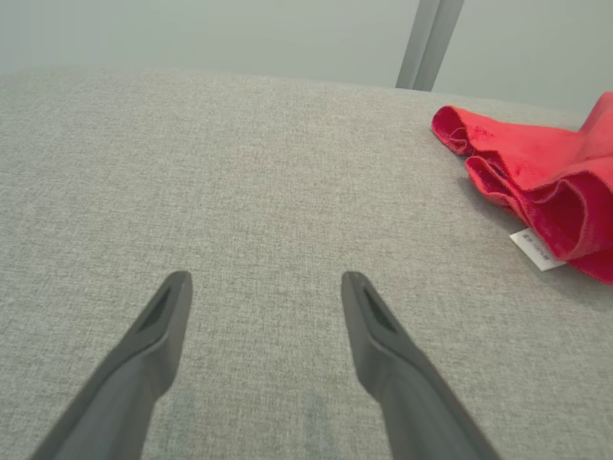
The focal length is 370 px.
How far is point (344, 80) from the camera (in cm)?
65.8
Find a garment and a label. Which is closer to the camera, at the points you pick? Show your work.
Garment: at (610, 201), depth ≈ 15.0 cm
Label: at (525, 238), depth ≈ 19.5 cm
Depths: 15.0 < 19.5
Answer: garment
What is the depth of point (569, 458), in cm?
12.8
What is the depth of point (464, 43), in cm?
61.1
